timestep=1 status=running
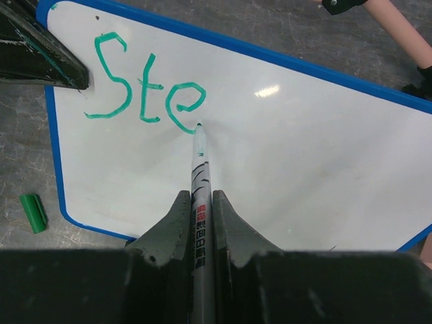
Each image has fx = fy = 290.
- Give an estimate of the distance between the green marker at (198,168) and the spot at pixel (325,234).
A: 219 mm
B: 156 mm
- B
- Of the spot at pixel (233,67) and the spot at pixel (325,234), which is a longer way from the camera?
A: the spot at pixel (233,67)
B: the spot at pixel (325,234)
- B
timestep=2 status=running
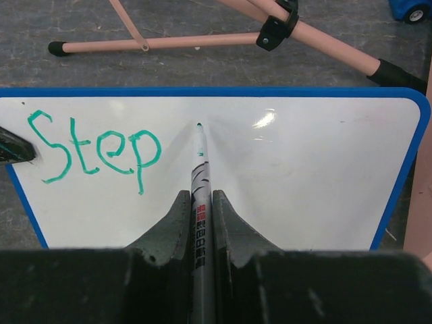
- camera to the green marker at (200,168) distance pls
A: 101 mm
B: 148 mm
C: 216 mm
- B
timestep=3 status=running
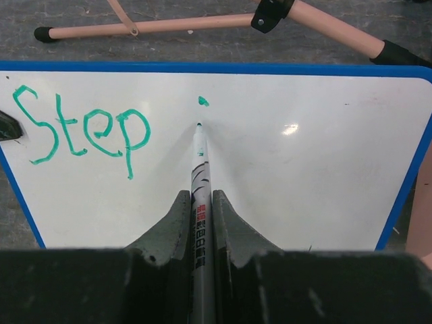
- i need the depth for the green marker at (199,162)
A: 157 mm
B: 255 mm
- A
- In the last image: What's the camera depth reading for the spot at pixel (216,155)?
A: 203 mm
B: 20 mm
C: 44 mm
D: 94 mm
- A
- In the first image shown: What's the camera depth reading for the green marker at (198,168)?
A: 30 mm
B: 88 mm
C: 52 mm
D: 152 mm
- D
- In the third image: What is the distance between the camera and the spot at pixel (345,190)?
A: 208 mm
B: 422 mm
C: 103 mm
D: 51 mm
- A
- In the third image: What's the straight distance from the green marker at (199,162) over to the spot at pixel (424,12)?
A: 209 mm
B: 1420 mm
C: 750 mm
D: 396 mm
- D
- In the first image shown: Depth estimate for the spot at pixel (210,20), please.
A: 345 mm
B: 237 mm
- A
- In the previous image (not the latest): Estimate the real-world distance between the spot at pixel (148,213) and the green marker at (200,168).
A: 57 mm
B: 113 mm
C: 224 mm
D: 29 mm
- B
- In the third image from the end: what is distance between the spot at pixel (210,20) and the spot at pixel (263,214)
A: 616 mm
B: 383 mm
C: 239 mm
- C
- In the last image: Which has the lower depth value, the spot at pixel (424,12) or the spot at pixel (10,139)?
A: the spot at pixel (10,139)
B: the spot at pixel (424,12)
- A
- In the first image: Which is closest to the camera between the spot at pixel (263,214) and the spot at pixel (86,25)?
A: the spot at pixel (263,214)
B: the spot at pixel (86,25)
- B
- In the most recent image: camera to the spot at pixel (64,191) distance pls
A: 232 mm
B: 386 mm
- A
